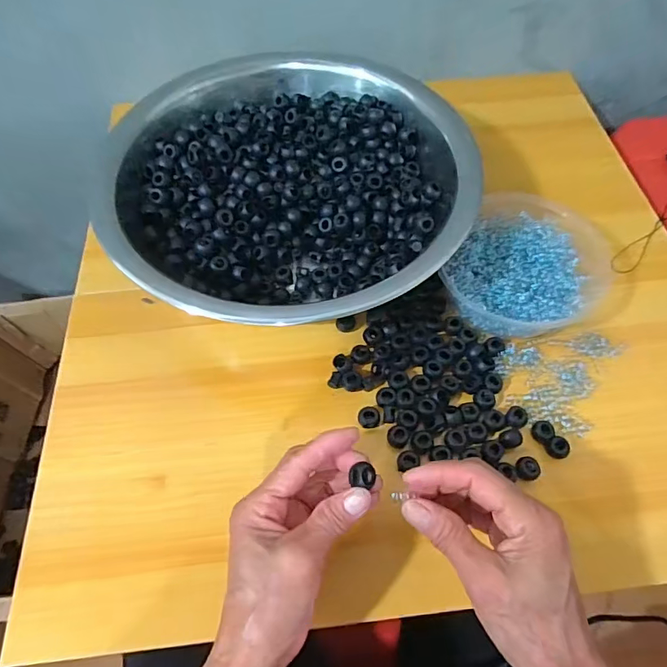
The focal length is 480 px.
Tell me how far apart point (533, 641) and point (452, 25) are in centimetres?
61.9

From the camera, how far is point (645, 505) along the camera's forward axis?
349 millimetres

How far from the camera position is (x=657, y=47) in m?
0.596

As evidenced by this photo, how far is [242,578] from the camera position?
0.263m

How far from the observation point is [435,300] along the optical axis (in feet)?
1.445

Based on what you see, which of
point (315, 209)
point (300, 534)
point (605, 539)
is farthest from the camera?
point (315, 209)

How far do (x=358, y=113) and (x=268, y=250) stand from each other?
16.3cm

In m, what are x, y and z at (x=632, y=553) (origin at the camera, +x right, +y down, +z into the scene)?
(0.210, 0.154, 0.335)

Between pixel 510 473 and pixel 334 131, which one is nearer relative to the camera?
pixel 510 473

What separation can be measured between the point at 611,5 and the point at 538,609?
63.6 cm

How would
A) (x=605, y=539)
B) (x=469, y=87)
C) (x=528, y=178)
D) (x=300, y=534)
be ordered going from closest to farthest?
1. (x=300, y=534)
2. (x=605, y=539)
3. (x=528, y=178)
4. (x=469, y=87)

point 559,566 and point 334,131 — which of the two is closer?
point 559,566

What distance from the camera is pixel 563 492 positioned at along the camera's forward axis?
35.9cm

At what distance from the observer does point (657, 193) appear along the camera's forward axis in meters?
0.548

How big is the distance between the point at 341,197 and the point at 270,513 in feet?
1.000

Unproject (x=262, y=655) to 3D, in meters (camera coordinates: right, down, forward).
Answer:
(-0.037, 0.168, 0.249)

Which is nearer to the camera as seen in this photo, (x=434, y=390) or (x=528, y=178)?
(x=434, y=390)

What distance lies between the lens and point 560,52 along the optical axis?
58.3 cm

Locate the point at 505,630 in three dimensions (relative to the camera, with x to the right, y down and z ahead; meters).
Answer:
(0.087, 0.150, 0.242)

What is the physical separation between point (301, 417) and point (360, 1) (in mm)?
510

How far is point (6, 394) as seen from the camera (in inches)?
31.88

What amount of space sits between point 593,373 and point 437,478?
8.45 inches

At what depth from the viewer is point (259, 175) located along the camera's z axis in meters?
0.454
